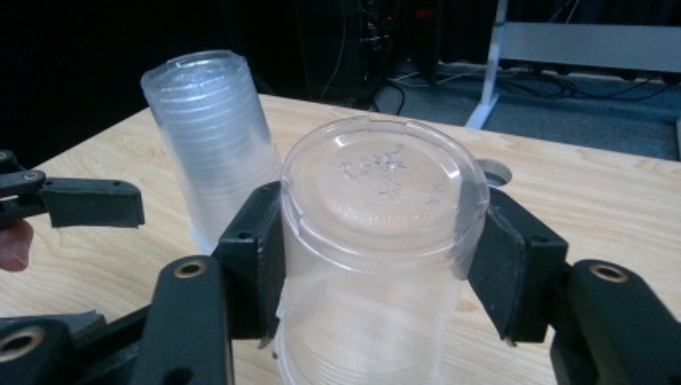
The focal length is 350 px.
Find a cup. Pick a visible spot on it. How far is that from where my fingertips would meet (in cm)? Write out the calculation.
Where the fingertips would meet: at (367, 212), depth ≈ 11.2 cm
Cup: at (386, 193), depth ≈ 8.3 cm
Ahead = object depth − fingertip depth = 8.3 − 11.2 = -2.9 cm
Right of the fingertips ≈ 0.2 cm
Down from the fingertips ≈ -0.6 cm
Straight-line distance = √(ahead² + right² + down²) = √((-2.9)² + 0.2² + (-0.6)²) = 3.0 cm
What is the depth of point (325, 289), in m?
0.080
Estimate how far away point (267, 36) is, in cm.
152.6
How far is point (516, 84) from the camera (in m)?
1.821
